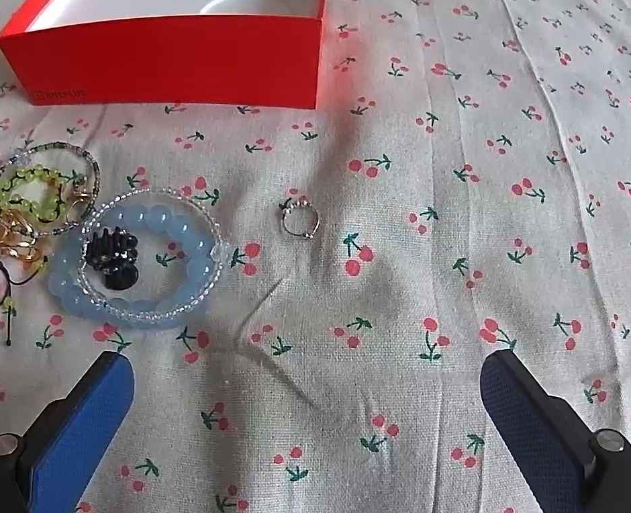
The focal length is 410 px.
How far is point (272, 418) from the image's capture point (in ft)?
0.45

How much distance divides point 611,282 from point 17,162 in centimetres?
32.0

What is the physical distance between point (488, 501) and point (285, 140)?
178 millimetres

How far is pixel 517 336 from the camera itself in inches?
5.93

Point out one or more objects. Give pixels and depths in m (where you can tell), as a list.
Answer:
- ring (302, 220)
- box (168, 64): 0.174 m

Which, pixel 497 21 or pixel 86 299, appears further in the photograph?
pixel 497 21

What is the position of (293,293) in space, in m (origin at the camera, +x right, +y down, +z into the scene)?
(-0.009, 0.014, 0.162)

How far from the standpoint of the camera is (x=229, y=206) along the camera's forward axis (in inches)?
7.02

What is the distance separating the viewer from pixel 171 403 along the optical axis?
14.2cm

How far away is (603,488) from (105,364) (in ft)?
0.37

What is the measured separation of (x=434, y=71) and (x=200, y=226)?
14.9cm

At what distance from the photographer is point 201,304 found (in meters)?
0.16

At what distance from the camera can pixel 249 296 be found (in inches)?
6.39

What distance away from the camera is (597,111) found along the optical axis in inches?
7.70

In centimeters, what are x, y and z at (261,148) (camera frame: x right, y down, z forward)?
(-2.5, -5.1, 18.9)

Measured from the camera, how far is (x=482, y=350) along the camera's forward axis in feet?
0.48

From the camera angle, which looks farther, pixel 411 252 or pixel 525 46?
pixel 525 46
